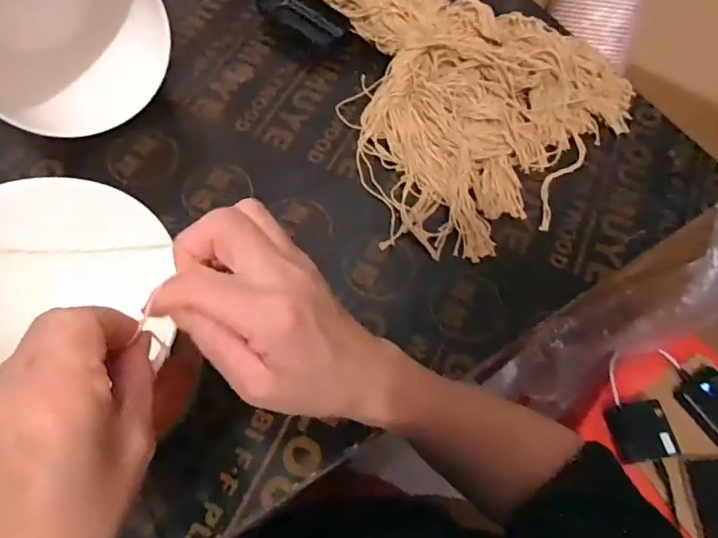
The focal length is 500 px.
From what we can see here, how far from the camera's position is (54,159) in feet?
1.522

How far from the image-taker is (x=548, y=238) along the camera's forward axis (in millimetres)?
459

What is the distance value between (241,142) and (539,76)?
302mm

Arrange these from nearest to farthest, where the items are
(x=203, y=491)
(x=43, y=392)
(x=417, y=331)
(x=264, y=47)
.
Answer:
(x=43, y=392) → (x=203, y=491) → (x=417, y=331) → (x=264, y=47)

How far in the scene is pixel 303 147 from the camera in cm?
49.5

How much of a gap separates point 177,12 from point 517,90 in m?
0.385

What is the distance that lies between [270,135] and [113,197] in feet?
0.742

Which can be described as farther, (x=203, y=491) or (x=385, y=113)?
(x=385, y=113)

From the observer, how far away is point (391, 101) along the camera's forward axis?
1.623 ft

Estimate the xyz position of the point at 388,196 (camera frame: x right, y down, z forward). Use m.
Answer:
(0.028, -0.068, 0.468)

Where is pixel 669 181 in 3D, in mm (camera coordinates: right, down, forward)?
(311, -88, 497)

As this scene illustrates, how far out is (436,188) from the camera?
46.7cm

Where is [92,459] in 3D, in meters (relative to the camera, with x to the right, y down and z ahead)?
(-0.101, 0.072, 0.191)

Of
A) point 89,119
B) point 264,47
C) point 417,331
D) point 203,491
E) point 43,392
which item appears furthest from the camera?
point 264,47

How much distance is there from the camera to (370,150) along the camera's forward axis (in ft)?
1.608

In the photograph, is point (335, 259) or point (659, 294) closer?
point (335, 259)

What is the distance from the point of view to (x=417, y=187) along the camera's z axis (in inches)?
18.50

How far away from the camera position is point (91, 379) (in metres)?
0.196

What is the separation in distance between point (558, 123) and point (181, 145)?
1.232 feet

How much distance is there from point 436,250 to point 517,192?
99 mm

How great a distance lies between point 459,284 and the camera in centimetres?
43.8

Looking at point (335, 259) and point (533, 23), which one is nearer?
point (335, 259)

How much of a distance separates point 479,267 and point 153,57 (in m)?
0.360
